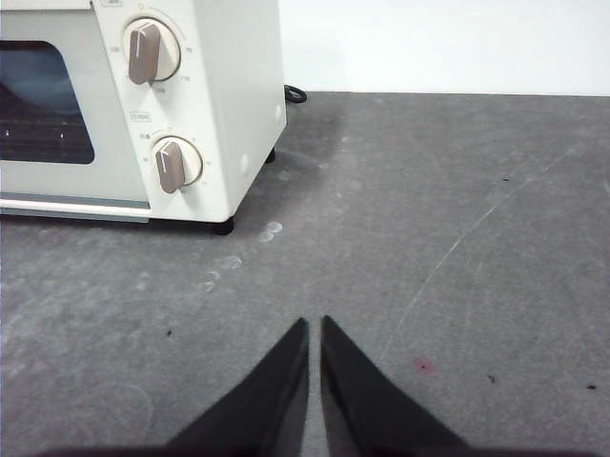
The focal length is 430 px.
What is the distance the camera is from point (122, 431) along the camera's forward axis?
0.220 m

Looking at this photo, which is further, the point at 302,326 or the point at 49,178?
the point at 49,178

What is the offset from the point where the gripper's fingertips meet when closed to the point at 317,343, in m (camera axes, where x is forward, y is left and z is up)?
(0.142, -0.002, -0.042)

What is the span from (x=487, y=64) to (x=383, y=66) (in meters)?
0.151

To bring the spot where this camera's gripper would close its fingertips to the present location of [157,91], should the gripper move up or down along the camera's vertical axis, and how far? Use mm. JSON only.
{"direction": "up", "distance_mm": 117}

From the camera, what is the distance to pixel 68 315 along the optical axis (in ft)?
0.946

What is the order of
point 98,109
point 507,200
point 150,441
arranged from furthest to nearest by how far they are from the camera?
point 507,200
point 98,109
point 150,441

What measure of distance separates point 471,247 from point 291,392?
0.289 meters

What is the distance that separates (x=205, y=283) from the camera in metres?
0.313

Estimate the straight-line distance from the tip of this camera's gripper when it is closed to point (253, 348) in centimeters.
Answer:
15.1

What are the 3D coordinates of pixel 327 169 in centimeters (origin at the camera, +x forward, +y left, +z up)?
(46.1, -1.6, 6.2)

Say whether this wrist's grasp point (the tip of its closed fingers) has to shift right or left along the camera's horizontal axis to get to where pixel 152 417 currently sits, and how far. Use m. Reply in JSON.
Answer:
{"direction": "left", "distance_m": 0.085}

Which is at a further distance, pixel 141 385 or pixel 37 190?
pixel 37 190

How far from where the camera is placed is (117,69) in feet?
0.896

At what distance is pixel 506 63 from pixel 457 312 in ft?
1.631

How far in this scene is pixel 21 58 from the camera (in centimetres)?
28.4

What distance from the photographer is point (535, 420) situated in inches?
8.65

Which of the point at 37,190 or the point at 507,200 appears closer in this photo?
the point at 37,190

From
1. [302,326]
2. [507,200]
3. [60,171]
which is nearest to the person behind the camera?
[302,326]

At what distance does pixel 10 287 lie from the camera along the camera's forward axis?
1.026 feet

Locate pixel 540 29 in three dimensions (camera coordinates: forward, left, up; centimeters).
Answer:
(60.1, -31.8, 27.7)

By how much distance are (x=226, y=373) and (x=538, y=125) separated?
50.5 cm

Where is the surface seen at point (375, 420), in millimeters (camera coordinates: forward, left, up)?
(72, -10, -32)

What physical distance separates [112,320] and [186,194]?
100 mm

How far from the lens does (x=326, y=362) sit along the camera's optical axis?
0.100 m

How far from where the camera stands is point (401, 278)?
31.2 cm

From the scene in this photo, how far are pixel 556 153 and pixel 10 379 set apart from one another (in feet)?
1.737
